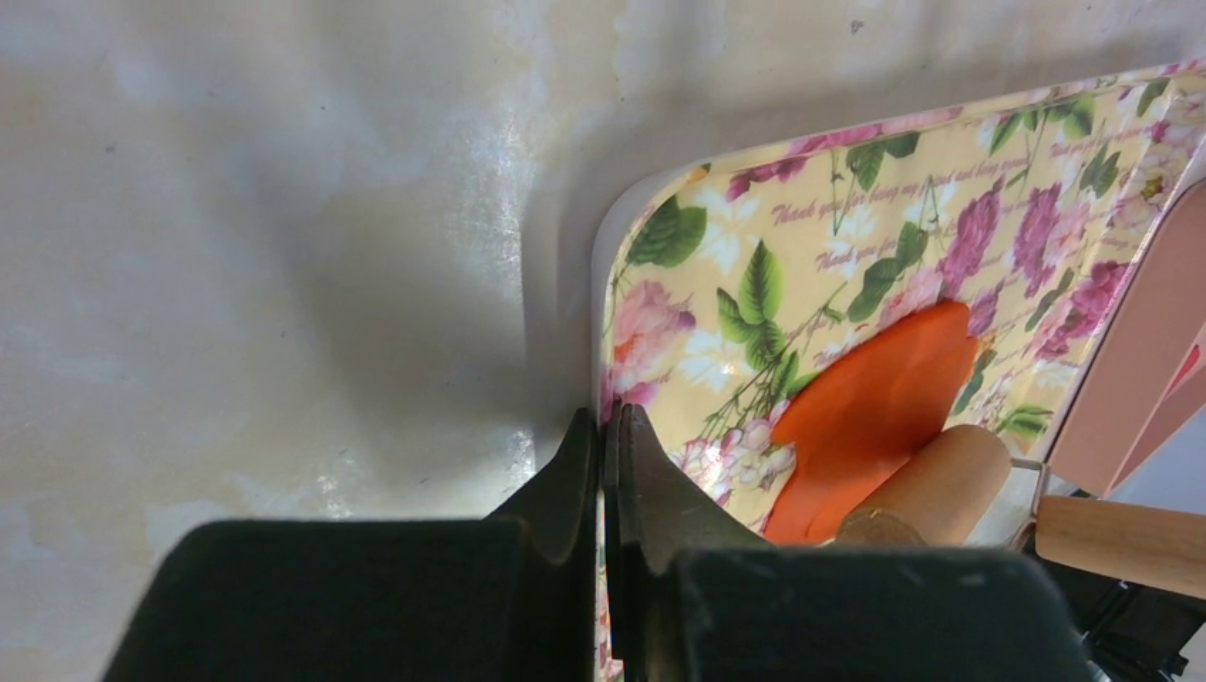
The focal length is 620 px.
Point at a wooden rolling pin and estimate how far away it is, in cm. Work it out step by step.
Position in the image: (1132, 543)
Edge pixels: (1118, 578), (1129, 505)
Size in pixels = √((1129 - 1118)² + (578 - 505)²) = 74 px
True size ≈ 2.2 cm
Distance from the camera = focal length × true size / size in pixels = 620 × 2.2 / 74 = 18.4 cm
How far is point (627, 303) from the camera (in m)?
0.133
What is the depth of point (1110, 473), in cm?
39.4
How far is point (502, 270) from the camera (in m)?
0.118
